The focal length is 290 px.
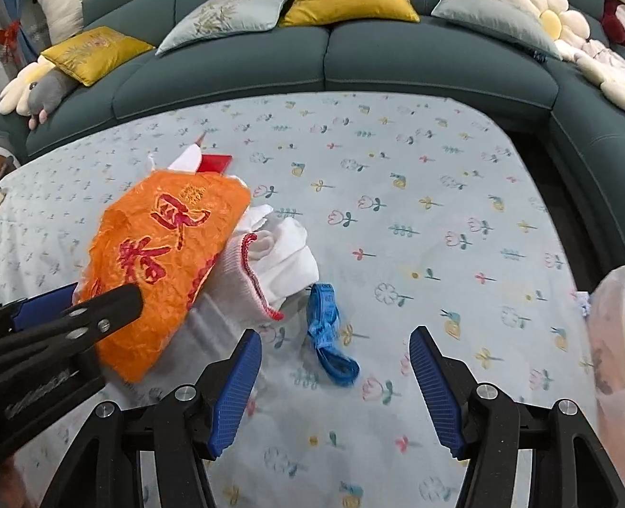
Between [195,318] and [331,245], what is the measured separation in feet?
0.377

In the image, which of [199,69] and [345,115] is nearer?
[345,115]

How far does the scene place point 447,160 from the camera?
27.1cm

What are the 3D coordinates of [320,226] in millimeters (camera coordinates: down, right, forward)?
(-23, 6, 239)

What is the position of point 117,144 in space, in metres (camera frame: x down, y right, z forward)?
(-0.173, -0.313, 0.372)

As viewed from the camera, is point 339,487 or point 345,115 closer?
point 339,487

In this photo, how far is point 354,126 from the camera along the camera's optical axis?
0.313 metres

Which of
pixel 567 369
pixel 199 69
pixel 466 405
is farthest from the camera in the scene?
pixel 199 69

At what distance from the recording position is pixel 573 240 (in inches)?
26.34

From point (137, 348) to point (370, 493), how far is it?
155 millimetres

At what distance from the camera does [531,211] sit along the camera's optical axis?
226 mm

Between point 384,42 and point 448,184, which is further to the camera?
point 384,42

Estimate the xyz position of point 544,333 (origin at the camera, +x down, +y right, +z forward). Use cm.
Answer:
(5.9, 17.2, 16.5)

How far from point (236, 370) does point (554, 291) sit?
24.0 cm

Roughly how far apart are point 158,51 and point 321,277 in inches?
40.20

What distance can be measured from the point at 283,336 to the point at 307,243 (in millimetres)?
75

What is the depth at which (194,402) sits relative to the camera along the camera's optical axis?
0.236 ft

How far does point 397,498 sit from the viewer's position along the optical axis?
0.411 ft

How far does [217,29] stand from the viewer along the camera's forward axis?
0.687 metres

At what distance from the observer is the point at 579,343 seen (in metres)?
0.154

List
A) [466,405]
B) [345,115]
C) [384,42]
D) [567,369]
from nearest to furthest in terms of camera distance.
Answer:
[466,405]
[567,369]
[345,115]
[384,42]

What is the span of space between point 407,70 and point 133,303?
0.766 meters

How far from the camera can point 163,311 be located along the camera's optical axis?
136 mm
